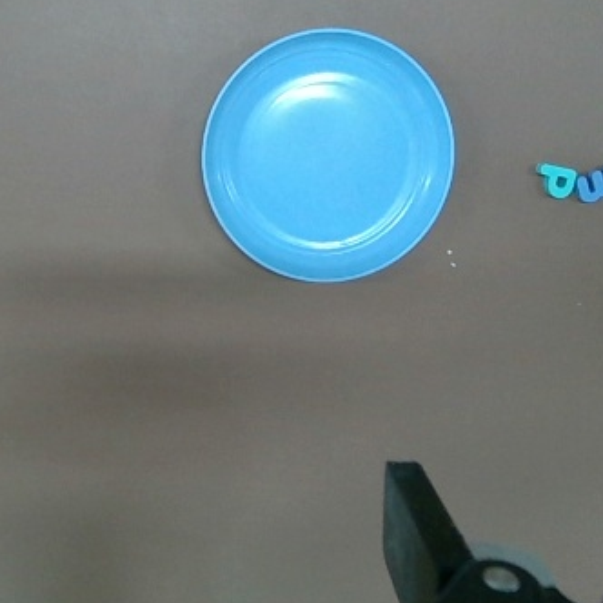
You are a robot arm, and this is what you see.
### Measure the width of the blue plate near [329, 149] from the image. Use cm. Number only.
19.7

